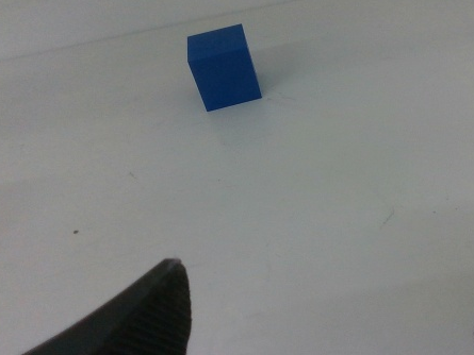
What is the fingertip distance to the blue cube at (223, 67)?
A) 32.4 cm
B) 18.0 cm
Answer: A)
